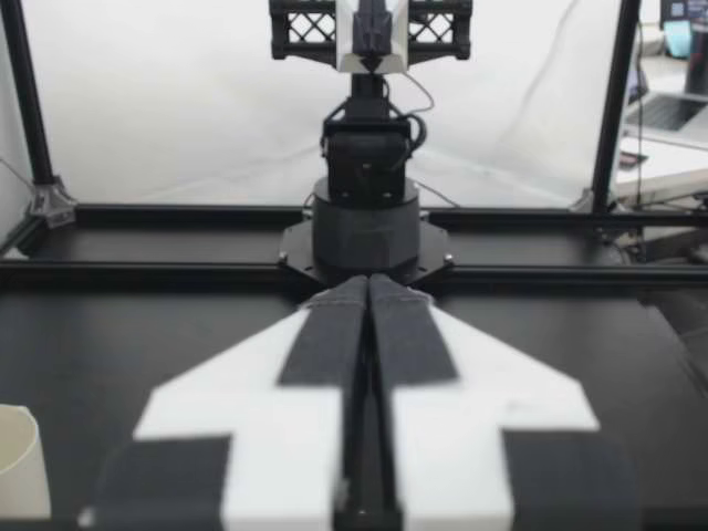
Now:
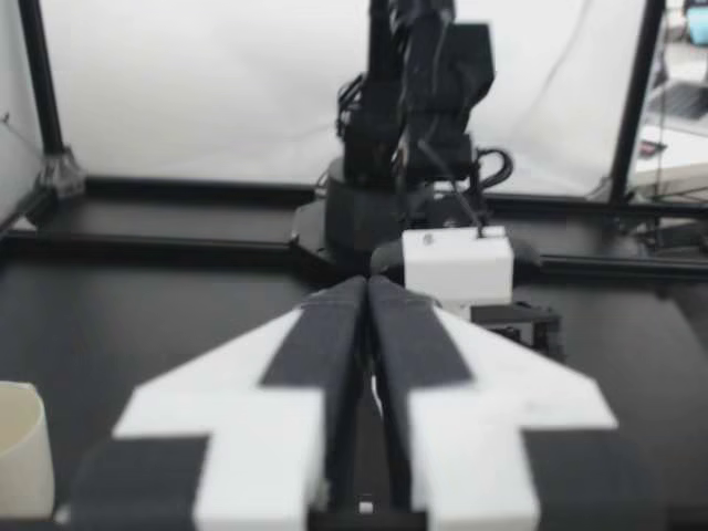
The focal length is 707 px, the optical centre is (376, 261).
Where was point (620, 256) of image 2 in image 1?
[602, 264]
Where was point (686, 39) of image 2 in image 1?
[665, 52]
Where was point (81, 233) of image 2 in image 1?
[73, 261]
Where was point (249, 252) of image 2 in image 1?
[238, 274]
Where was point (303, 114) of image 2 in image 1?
[288, 137]
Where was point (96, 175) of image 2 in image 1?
[86, 203]
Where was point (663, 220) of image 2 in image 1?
[646, 229]
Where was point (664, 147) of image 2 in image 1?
[644, 158]
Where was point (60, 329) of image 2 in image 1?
[53, 355]
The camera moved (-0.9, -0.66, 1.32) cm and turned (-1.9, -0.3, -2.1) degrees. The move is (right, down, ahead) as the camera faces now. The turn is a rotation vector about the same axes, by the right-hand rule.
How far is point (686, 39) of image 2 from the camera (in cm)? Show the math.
Same point in image 1: (665, 52)
Lens distortion: small
Corrected for the turn = (665, 52) rotated by (1.9, 0.3, 2.1) degrees = (680, 37)
Parallax in x = 680 - 686 = -6 px, too small to triangulate
Estimated depth ~ 171.6 cm
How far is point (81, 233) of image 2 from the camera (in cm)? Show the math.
Same point in image 1: (73, 261)
Lens distortion: small
Corrected for the turn = (73, 261) rotated by (1.9, 0.3, 2.1) degrees = (78, 227)
Parallax in y = 227 - 233 = -6 px, too small to triangulate
Estimated depth ~ 75.9 cm
